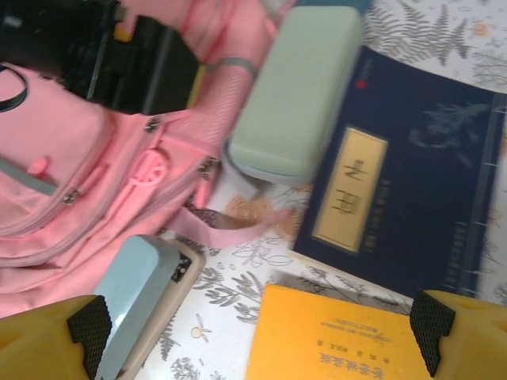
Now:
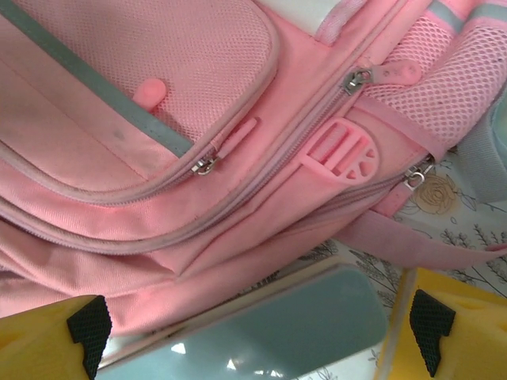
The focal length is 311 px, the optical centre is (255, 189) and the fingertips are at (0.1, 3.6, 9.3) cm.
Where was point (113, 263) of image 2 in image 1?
[24, 270]
